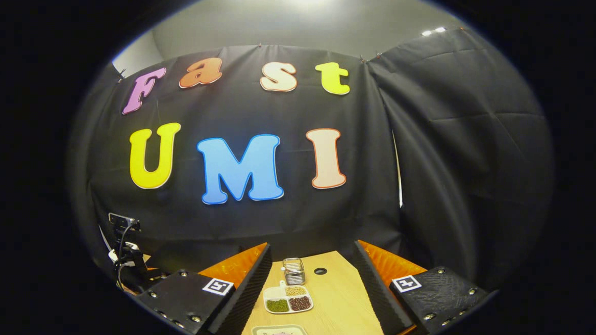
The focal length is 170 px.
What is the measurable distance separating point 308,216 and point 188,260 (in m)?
0.64

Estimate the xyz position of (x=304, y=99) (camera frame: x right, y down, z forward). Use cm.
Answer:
(2.6, -37.0, 72.6)

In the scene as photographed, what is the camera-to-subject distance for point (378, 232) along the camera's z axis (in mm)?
731

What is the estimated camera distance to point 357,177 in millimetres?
765

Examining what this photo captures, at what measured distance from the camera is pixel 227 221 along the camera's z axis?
0.59 m

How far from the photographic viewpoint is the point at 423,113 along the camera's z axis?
23.72 inches

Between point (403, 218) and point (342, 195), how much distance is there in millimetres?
402

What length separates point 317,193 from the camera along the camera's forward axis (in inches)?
27.69

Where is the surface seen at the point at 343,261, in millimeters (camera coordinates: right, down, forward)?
(190, 458, 580)

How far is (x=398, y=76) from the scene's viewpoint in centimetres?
68.8

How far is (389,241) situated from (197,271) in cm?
101.0

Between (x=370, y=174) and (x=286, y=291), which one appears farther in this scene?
(x=370, y=174)

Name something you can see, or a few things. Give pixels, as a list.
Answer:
- wooden table [338,305]

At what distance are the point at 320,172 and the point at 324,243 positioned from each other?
38.9cm

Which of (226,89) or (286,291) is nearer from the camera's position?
(286,291)

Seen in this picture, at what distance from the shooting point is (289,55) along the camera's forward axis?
2.400 ft

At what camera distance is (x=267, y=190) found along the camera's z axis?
64.2 centimetres
